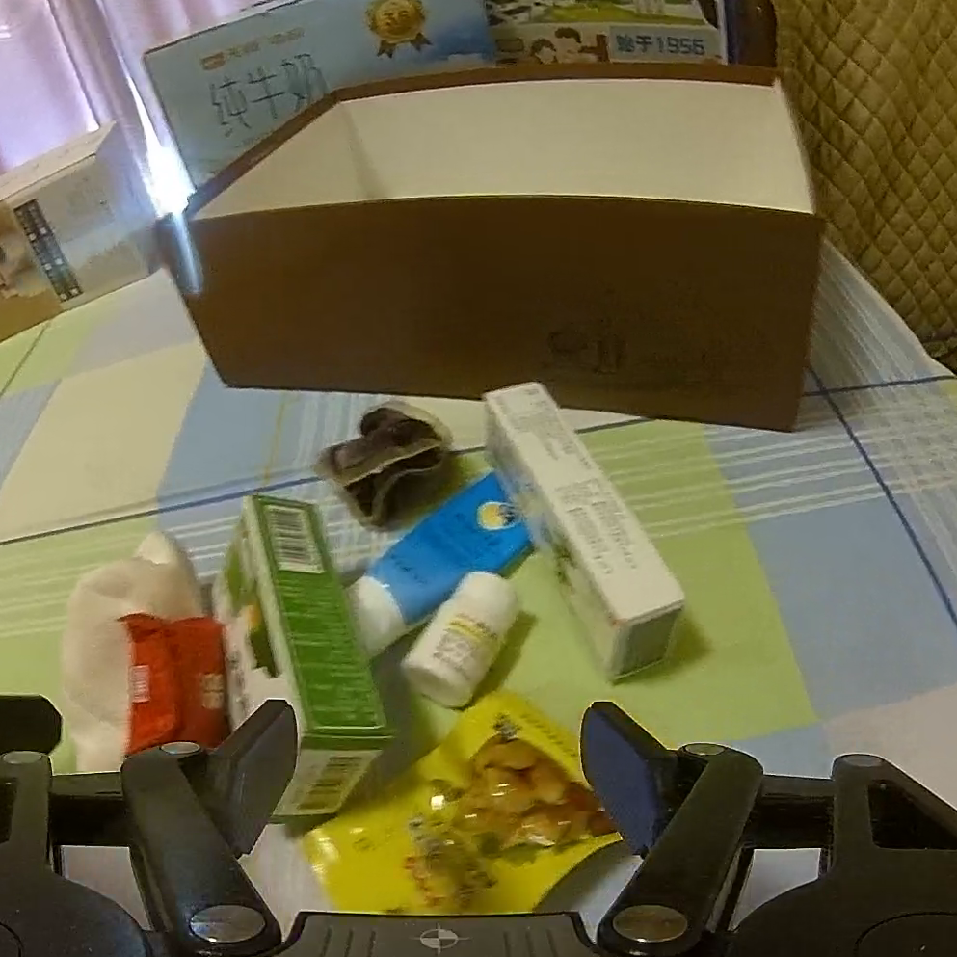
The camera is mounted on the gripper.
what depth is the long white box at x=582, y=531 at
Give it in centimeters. About 25.6 cm from the camera.
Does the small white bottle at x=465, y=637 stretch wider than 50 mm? No
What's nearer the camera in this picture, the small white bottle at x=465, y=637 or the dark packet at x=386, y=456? The small white bottle is nearer.
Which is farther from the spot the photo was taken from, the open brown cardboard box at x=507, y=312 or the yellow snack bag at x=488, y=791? My answer is the open brown cardboard box.
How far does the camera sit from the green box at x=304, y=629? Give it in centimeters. 23.7 cm, roughly.
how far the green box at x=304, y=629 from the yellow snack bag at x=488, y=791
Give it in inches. Approximately 3.2 in.
